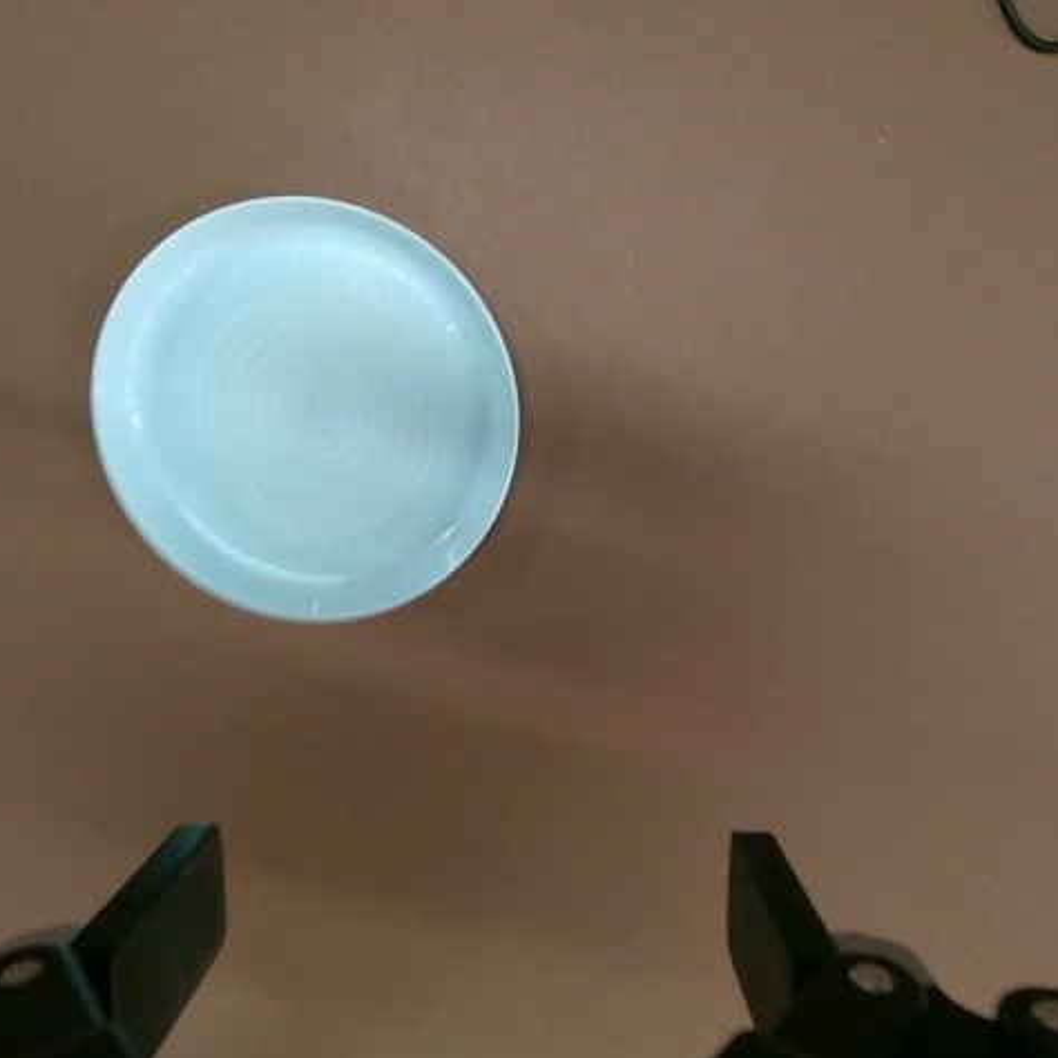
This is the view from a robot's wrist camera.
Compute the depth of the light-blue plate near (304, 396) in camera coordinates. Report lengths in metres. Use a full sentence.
The range from the camera to the light-blue plate near (304, 396) is 0.389 metres.
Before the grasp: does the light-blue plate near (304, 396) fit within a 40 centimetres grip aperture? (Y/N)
Y
